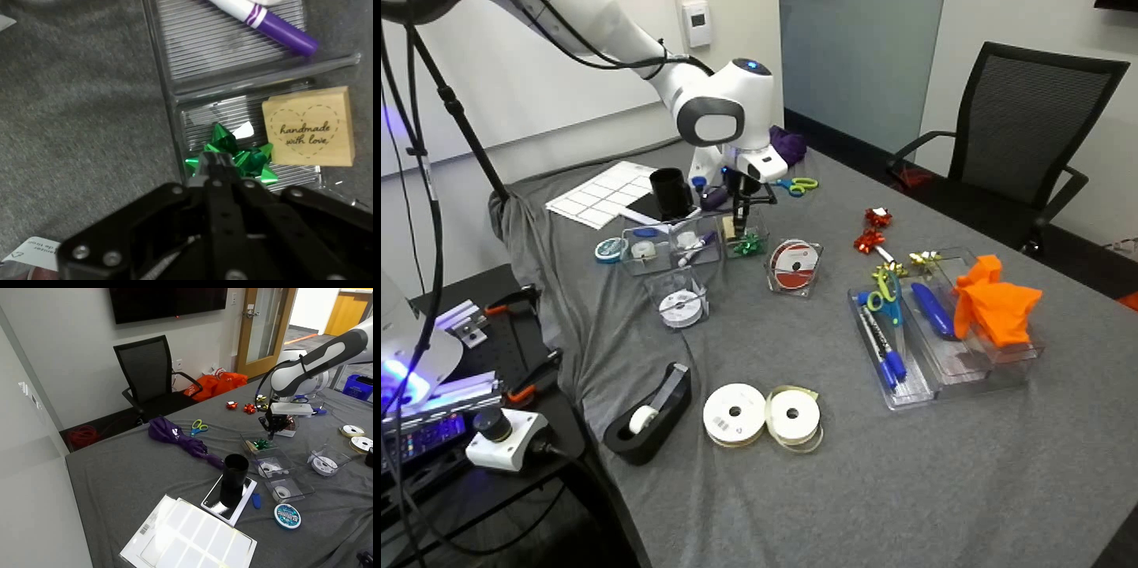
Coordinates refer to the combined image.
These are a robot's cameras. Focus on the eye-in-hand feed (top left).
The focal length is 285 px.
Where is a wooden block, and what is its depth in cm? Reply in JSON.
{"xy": [309, 130], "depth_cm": 19.6}
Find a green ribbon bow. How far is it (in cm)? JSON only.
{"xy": [254, 161], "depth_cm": 20.8}
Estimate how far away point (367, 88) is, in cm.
23.3
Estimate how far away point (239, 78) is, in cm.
22.4
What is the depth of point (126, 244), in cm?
9.1
